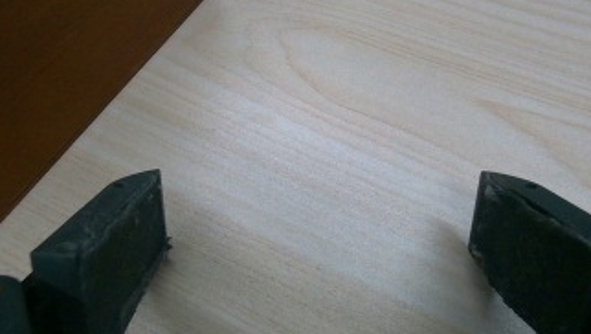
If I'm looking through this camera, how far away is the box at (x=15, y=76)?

0.091 m.

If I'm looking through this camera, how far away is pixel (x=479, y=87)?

0.130 m.

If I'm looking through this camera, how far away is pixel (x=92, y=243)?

0.059 m.

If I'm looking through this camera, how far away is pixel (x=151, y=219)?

0.079 m.

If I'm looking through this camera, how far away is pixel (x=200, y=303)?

0.095 m.

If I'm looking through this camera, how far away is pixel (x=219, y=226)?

0.105 m.

